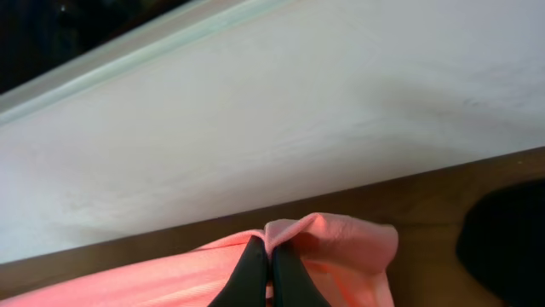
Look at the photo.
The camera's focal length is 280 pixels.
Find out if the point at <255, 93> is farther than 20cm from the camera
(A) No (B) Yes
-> B
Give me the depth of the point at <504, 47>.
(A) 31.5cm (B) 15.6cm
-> A
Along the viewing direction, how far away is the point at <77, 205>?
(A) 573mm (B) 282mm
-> A
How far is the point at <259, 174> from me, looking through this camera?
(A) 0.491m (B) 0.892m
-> A
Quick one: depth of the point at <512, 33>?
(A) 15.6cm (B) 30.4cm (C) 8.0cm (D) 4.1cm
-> B
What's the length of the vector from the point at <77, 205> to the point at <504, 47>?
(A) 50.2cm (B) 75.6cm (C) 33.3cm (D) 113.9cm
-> B
